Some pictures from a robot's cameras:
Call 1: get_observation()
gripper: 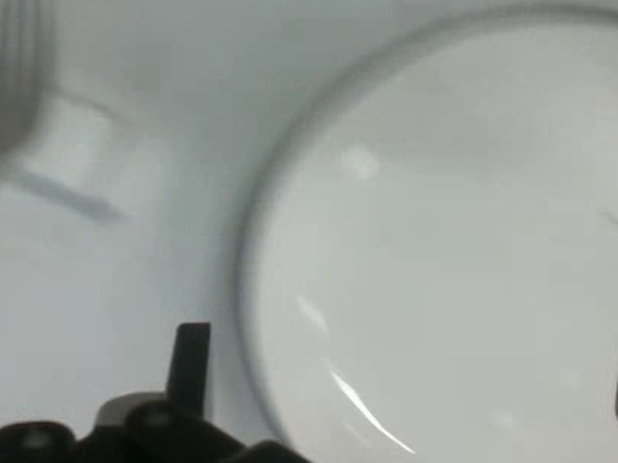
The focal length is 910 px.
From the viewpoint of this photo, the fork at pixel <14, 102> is 33.7 centimeters away.
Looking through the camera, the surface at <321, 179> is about 31.4 centimeters away.
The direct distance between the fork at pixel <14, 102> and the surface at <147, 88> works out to 5.2 centimeters.
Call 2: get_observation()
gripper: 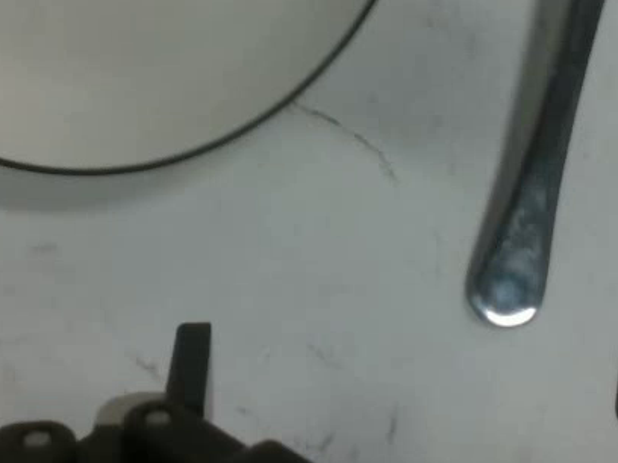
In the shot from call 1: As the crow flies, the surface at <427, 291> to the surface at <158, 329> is 9.6 centimeters.
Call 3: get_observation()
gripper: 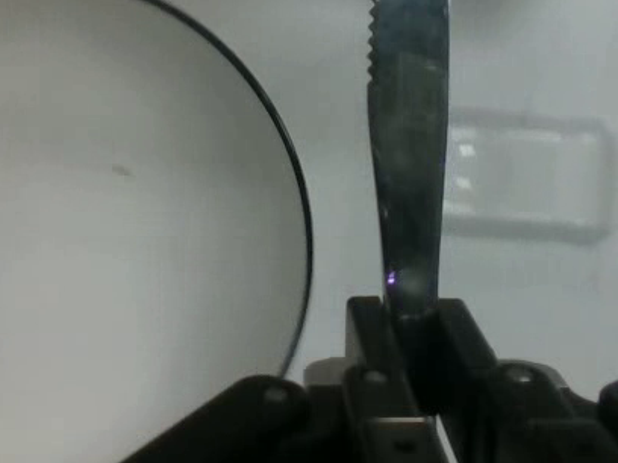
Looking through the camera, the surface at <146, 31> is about 30.8 centimeters away.
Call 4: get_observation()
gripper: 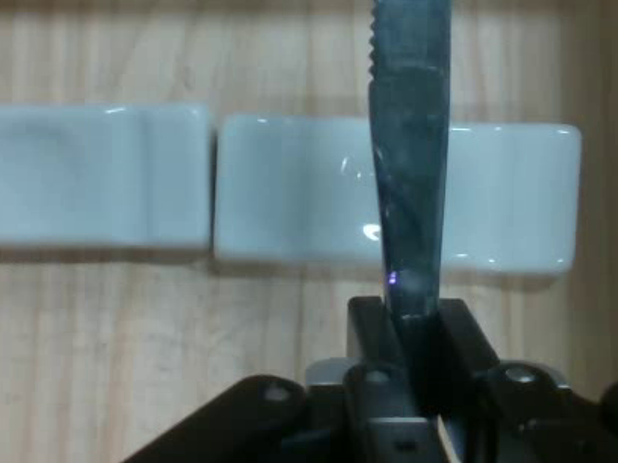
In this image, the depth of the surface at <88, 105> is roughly 28.4 centimeters.
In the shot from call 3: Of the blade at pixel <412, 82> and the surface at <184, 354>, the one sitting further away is the surface at <184, 354>.
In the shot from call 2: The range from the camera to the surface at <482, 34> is 27.7 centimeters.
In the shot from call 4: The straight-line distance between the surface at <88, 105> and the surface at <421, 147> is 14.7 centimeters.
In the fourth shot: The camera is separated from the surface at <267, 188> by 28.4 centimeters.
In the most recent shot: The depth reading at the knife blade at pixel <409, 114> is 17.1 centimeters.
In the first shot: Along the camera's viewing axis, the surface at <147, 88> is 33.2 centimeters out.
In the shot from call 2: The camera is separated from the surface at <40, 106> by 26.7 centimeters.
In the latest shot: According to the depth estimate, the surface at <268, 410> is 13.0 centimeters from the camera.
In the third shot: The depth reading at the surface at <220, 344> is 31.4 centimeters.
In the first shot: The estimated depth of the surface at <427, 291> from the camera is 31.3 centimeters.
